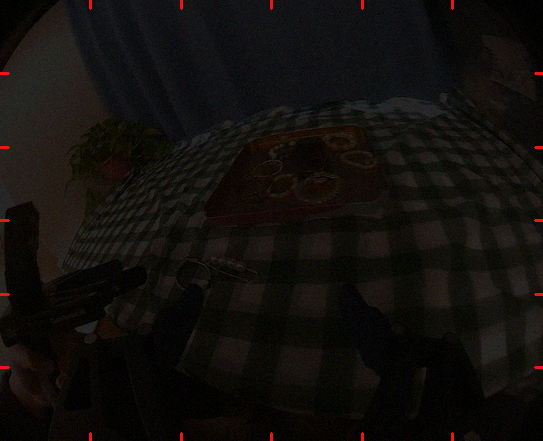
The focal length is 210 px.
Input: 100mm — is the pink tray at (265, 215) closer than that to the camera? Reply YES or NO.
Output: NO
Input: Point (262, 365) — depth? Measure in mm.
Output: Measured from the camera, point (262, 365) is 139mm away.
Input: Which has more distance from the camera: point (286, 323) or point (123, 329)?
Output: Between point (123, 329) and point (286, 323), the greater distance from the camera belongs to point (123, 329).
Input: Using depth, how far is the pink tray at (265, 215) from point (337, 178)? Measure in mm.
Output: Between the pink tray at (265, 215) and point (337, 178), the distance is 110mm.
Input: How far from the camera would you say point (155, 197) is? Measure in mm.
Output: The estimated depth of point (155, 197) from the camera is 441mm.
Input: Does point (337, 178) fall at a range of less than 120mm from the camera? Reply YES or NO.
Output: NO
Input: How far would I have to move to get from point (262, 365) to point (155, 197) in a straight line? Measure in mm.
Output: A straight line from point (262, 365) to point (155, 197) would be 444mm long.
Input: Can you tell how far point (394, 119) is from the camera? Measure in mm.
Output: Relative to the camera, point (394, 119) sits at a depth of 370mm.
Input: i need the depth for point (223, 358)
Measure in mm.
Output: The distance between the lens and point (223, 358) is 151mm.
